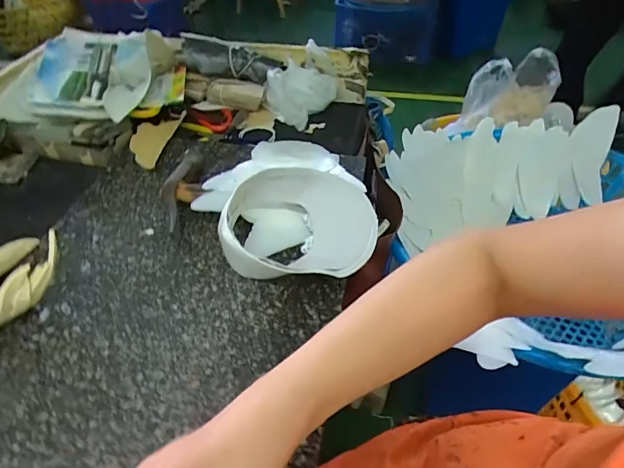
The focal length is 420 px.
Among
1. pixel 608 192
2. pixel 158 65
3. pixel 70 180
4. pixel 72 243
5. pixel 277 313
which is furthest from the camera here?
pixel 608 192

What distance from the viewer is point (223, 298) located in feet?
1.361

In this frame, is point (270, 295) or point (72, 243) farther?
point (72, 243)

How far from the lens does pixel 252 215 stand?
465mm

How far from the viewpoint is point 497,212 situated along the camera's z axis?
893mm

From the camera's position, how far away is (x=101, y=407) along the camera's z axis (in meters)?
0.341

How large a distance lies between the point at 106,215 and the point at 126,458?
283 mm

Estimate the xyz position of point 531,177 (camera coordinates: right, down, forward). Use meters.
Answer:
(0.442, -0.114, 0.850)

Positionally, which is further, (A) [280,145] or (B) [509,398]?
(B) [509,398]

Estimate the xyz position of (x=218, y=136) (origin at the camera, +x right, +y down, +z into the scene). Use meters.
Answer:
(-0.137, -0.143, 0.619)

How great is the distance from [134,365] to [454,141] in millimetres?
697

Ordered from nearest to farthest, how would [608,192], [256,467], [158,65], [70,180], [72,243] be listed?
[256,467] → [72,243] → [70,180] → [158,65] → [608,192]

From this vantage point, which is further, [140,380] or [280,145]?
[280,145]

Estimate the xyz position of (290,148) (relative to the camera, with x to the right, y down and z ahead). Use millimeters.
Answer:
(-30, -118, 579)

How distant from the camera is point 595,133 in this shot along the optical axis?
0.782m

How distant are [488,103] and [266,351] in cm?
104.4

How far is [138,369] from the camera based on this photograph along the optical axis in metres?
0.364

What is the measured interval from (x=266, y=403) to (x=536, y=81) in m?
1.111

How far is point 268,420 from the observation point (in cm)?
21.9

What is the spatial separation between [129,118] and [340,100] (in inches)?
12.94

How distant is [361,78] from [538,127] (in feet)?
1.271

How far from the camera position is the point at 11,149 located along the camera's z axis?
24.34 inches

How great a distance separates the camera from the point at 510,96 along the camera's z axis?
109.7cm
